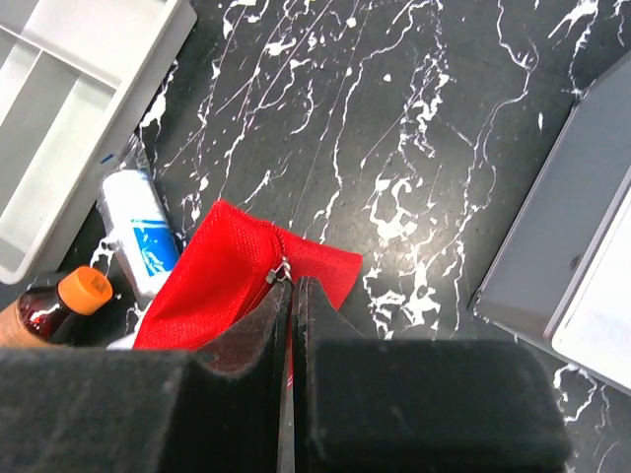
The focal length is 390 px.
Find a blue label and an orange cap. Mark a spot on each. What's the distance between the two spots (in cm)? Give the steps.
Blue label: pixel (154, 238), depth ≈ 24.9 cm
Orange cap: pixel (84, 290), depth ≈ 24.4 cm
Difference in the image plane ≈ 5.4 cm
Depth difference = 24.9 − 24.4 = 0.5 cm
Distance = √(difference in the image plane² + depth difference²) = √(5.4² + 0.5²) = 5.4 cm
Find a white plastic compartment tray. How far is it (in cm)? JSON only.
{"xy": [100, 66], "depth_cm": 29.2}
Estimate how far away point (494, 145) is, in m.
0.249
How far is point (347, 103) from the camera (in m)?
0.265
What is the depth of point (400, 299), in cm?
24.9
